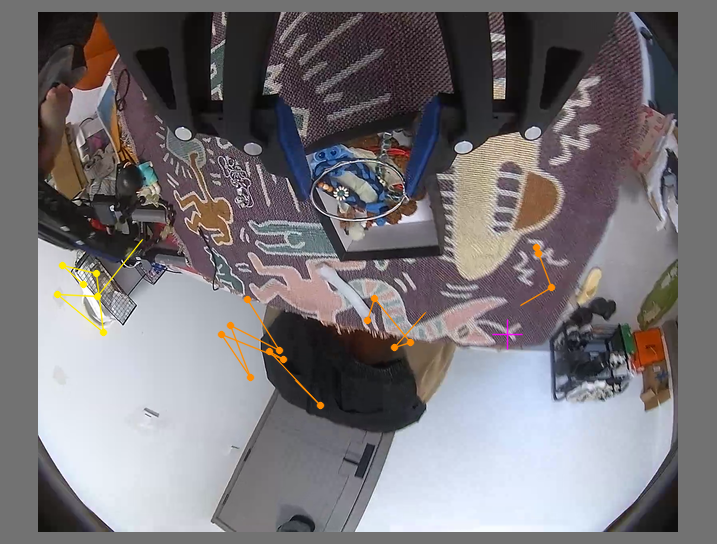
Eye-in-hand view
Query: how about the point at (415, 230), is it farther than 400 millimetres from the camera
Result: No
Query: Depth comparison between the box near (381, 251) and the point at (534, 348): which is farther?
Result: The point at (534, 348)
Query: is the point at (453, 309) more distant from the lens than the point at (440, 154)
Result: Yes
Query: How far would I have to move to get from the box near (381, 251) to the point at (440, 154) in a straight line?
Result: 164 millimetres
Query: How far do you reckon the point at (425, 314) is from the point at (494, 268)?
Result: 136 millimetres
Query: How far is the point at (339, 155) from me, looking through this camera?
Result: 201 millimetres
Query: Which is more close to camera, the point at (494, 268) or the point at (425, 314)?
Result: The point at (494, 268)
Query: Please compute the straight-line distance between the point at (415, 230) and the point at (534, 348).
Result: 1814 millimetres
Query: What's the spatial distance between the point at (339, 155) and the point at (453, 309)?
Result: 265 millimetres
